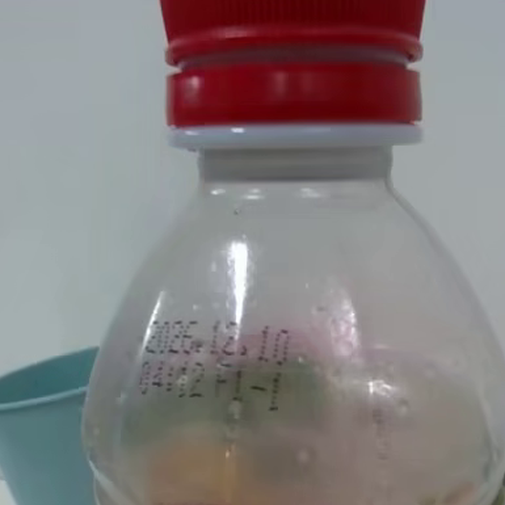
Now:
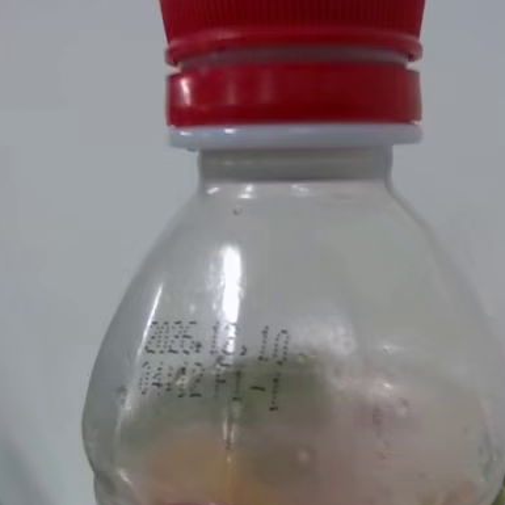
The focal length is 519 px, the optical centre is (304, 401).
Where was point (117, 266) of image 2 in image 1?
[22, 115]
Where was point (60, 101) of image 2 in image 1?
out of view
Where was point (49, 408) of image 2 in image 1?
out of view
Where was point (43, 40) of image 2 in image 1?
out of view
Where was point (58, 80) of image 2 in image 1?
out of view
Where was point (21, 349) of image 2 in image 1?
out of view
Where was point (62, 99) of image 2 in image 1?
out of view
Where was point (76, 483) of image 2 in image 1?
out of view
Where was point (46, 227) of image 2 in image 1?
out of view
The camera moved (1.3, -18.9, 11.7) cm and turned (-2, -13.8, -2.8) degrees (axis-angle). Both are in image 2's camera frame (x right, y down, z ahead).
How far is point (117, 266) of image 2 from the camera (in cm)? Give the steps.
In image 1: (22, 115)
Lens distortion: too large to triangulate
Estimated depth ≈ 38.8 cm
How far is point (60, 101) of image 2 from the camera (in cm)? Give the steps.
In image 1: out of view, so can't triangulate
Estimated depth ≈ 35.7 cm
